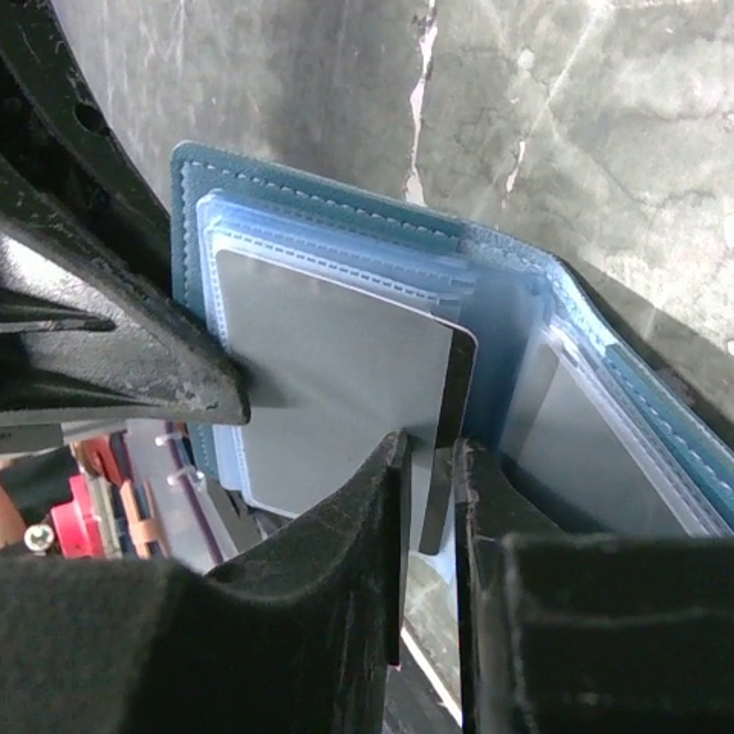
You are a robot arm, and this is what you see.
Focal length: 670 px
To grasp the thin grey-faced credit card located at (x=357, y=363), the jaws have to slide left.
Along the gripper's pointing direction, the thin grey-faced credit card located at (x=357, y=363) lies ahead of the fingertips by 0.008 metres.
